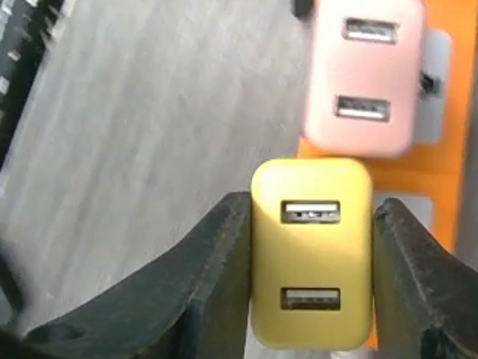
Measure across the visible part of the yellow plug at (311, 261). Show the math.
Physical span ≈ 3.9 cm
Edge pixels: (311, 160), (311, 348)
Apparent span = 348 − 160 = 188 px
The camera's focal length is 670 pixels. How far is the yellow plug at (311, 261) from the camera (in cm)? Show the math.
Distance = focal length × physical span ÷ apparent span = 670 × 3.9 ÷ 188 = 13.9 cm
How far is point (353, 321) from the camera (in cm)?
13.8
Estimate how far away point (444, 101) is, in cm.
19.7
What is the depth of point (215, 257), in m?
0.104
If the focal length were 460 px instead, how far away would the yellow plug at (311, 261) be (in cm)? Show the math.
Distance = focal length × physical span ÷ apparent span = 460 × 3.9 ÷ 188 = 9.5 cm
